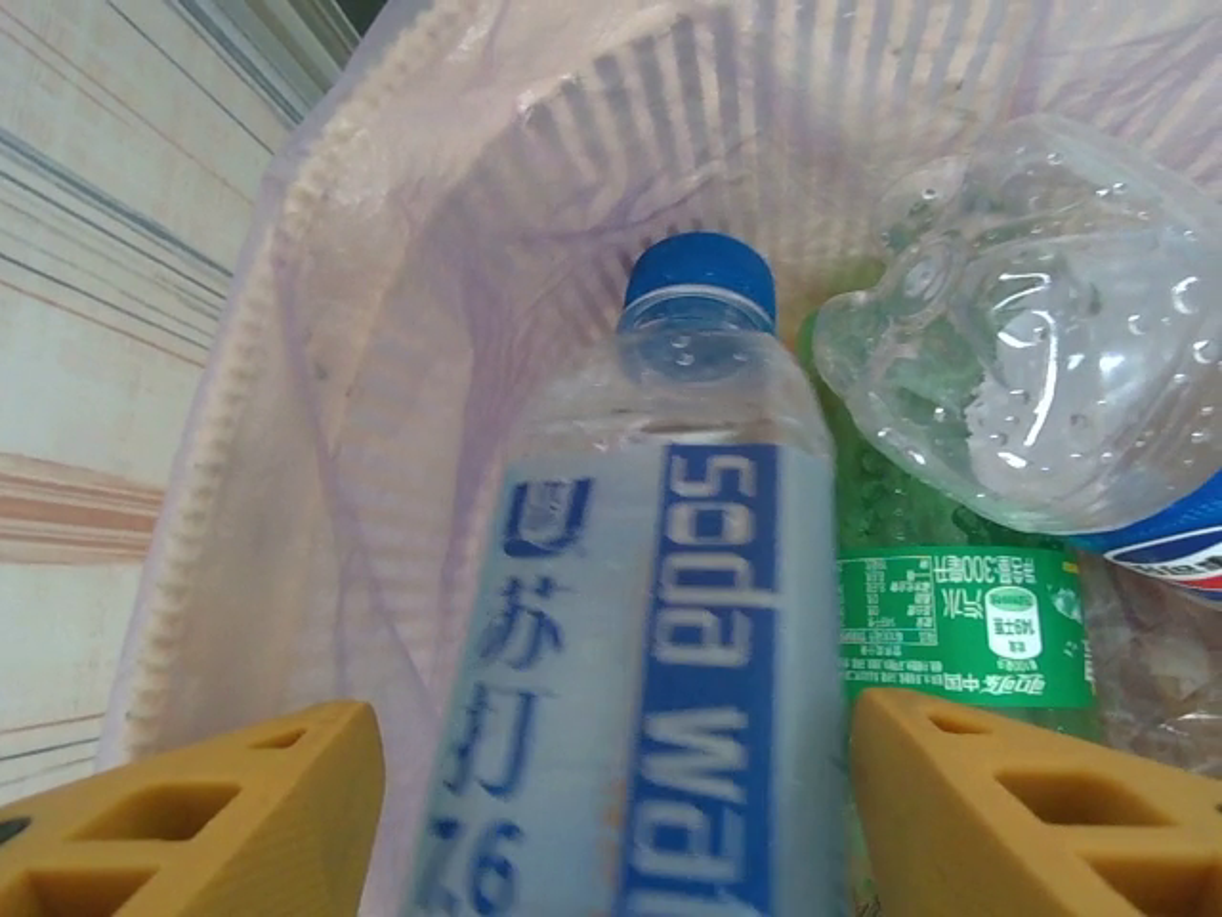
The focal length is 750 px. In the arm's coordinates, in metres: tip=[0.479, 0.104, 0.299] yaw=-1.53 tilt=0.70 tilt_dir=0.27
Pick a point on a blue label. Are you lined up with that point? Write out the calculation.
Blue label: pixel (711, 759)
Where the gripper would land if lowered straight down: (609, 725)
Gap right in the picture ≈ 0.014 m
Gap up in the picture ≈ 0.000 m
Picture right, in the arm's axes = (cos(yaw), sin(yaw)) = (cos(-1.53), sin(-1.53)) = (0.041, -0.999)
Picture up, in the arm's axes = (-sin(yaw), cos(yaw)) = (0.999, 0.041)
Move = gap right × picture right + gap up × picture up = 0.014 × (0.041, -0.999) + 0.000 × (0.999, 0.041) = (0.001, -0.014) m
New position = tip + move = (0.479, 0.104) + (0.001, -0.014) = (0.480, 0.090) m
Length of the move = √(0.001² + (-0.014)²) = 0.014 m
Lined up (within 0.02 m)? 0.014 < 0.02, so yes
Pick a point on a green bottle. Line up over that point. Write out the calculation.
Green bottle: pixel (961, 606)
Where the gripper would land if lowered straight down: (609, 725)
Gap right in the picture ≈ 0.059 m
Gap up in the picture ≈ 0.017 m
Picture right, in the arm's axes = (cos(yaw), sin(yaw)) = (cos(-1.53), sin(-1.53)) = (0.041, -0.999)
Picture up, in the arm's axes = (-sin(yaw), cos(yaw)) = (0.999, 0.041)
Move = gap right × picture right + gap up × picture up = 0.059 × (0.041, -0.999) + 0.017 × (0.999, 0.041) = (0.019, -0.058) m
New position = tip + move = (0.479, 0.104) + (0.019, -0.058) = (0.498, 0.046) m
Length of the move = √(0.019² + (-0.058)²) = 0.061 m
Lined up before moving (within 0.02 m)? 0.061 ≥ 0.02, so no
